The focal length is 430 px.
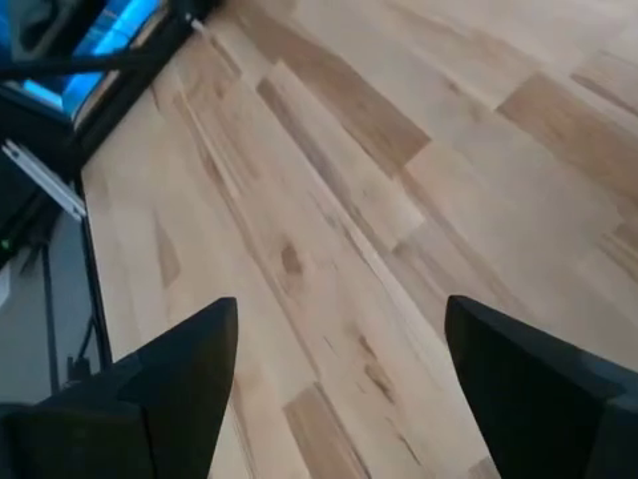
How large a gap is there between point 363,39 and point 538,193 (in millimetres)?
239

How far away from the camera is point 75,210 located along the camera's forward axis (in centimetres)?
64.0

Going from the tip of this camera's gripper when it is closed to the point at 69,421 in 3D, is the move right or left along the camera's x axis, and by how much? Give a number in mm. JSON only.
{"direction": "left", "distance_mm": 32}

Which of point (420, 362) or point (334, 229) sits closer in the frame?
point (420, 362)

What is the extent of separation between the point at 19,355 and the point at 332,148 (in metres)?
2.822

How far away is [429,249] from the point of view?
1.017ft

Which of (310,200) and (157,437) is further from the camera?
(310,200)

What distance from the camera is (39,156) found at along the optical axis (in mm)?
651

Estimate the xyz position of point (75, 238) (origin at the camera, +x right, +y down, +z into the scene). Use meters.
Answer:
(-0.370, -0.001, 0.640)

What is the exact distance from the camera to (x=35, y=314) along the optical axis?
8.224ft

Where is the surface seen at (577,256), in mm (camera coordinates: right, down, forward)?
(152, 10, 257)

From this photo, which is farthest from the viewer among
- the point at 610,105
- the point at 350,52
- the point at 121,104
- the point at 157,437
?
the point at 121,104

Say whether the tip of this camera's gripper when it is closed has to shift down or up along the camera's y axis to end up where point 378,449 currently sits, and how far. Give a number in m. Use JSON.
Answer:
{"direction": "down", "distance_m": 0.118}

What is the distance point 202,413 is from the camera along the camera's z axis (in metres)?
0.080

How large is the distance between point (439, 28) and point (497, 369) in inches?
14.29

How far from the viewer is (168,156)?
55.6 centimetres

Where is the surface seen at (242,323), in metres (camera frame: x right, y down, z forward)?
(-0.069, 0.076, 0.385)

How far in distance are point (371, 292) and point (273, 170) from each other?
0.174 metres

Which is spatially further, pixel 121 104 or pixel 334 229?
pixel 121 104

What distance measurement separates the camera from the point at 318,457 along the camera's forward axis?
0.993 feet

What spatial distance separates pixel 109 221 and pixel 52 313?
2220 millimetres

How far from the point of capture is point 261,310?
0.378 meters

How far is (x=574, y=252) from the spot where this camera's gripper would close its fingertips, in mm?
207

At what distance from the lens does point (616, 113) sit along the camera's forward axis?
271mm

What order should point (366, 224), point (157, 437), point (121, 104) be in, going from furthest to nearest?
point (121, 104), point (366, 224), point (157, 437)

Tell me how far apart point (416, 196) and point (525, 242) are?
87mm

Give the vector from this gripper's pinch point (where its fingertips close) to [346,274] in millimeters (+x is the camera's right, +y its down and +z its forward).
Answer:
(14, 9, 233)
